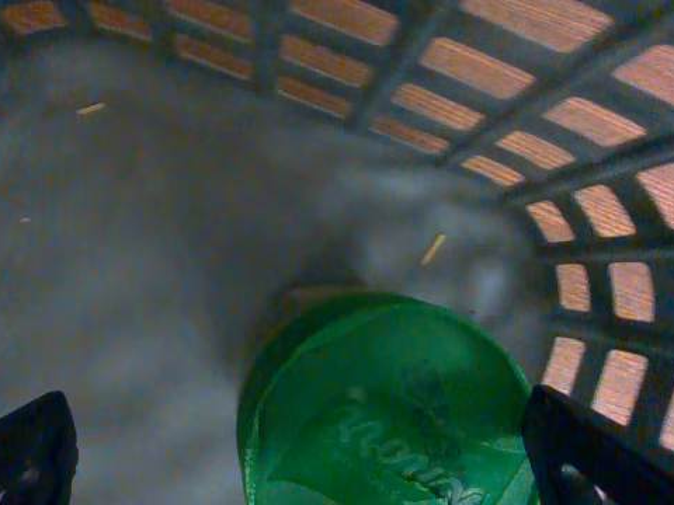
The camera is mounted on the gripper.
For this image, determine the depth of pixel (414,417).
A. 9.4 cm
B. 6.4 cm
A. 9.4 cm
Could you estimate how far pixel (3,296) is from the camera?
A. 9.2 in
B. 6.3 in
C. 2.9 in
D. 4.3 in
B. 6.3 in
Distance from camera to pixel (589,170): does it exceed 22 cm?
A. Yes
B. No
B. No
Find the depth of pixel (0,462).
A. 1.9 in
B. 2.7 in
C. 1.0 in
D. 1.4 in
B. 2.7 in
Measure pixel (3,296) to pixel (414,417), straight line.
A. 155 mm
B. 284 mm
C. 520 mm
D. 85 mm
A. 155 mm
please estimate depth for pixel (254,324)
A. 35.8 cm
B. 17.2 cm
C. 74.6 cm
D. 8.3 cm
B. 17.2 cm
